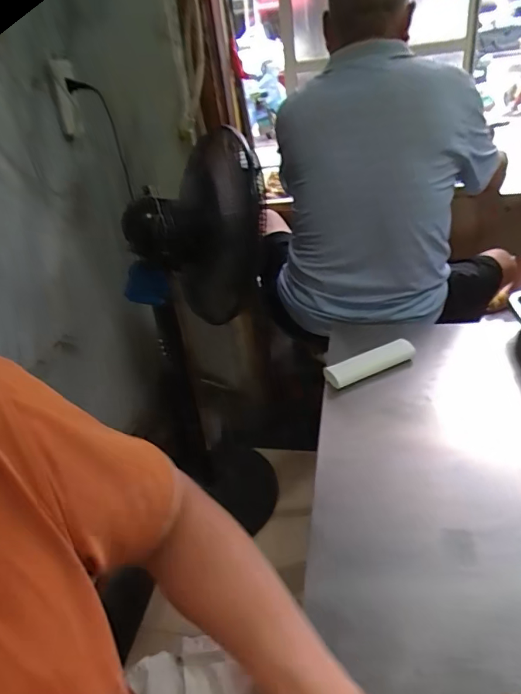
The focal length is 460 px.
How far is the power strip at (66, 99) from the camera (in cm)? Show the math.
Edge pixels: (58, 58), (73, 139)
Real size ≈ 19.8 cm
Size in pixels = √((73 - 58)² + (139 - 58)²) = 82 px
Distance from the camera = focal length × real size / size in pixels = 460 × 19.8 / 82 = 111.1 cm
